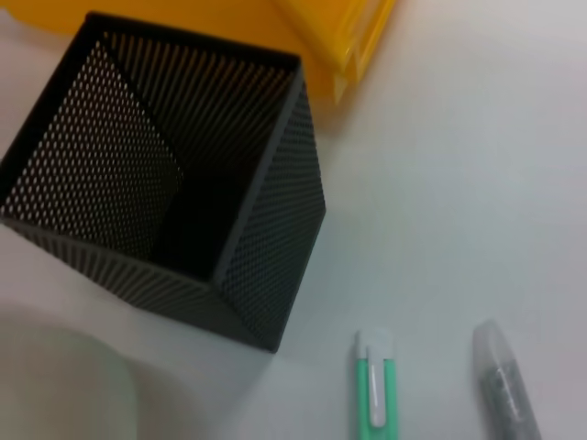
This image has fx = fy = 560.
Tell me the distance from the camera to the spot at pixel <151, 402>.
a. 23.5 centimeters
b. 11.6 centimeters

a.

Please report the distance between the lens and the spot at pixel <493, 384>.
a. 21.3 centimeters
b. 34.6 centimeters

a.

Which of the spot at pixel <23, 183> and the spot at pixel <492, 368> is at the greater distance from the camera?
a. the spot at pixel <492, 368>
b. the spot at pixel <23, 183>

a.

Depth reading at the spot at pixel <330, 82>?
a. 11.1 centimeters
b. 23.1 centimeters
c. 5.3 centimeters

b.

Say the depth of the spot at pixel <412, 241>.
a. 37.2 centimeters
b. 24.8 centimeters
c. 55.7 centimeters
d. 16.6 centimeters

b.

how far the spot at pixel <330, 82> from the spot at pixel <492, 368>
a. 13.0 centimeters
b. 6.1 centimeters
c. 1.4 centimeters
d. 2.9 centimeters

a.

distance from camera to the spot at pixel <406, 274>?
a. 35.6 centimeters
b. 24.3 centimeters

b.

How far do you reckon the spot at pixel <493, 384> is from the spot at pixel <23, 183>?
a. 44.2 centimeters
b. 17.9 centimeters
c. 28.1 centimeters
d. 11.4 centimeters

b.

